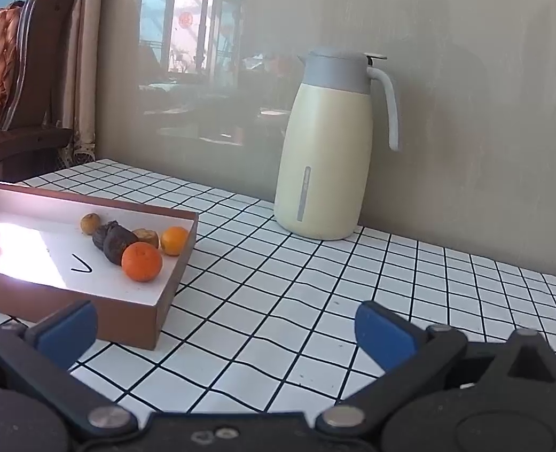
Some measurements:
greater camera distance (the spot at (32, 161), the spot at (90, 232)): The spot at (32, 161)
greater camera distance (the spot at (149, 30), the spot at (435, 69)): The spot at (149, 30)
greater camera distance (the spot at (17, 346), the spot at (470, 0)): The spot at (470, 0)
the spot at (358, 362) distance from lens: 0.346 metres
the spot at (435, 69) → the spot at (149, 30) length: 0.568 metres
